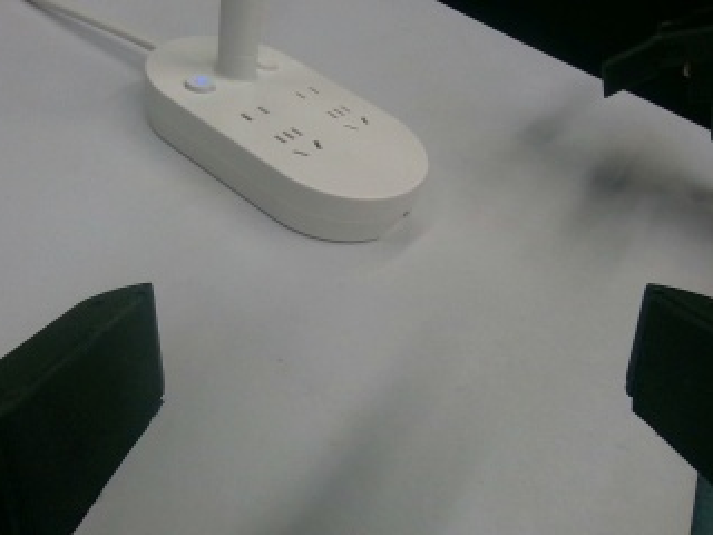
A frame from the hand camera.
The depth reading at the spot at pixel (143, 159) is 25.7 cm.
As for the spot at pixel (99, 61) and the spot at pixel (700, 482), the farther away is the spot at pixel (99, 61).
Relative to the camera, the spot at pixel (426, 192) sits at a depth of 30.2 cm.
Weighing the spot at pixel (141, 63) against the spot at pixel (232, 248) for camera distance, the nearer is the spot at pixel (232, 248).
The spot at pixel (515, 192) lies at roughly 32.8 cm from the camera.
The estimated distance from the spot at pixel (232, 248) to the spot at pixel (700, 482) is 23.1 cm.
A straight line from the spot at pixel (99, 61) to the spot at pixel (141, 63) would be 2.6 cm long.
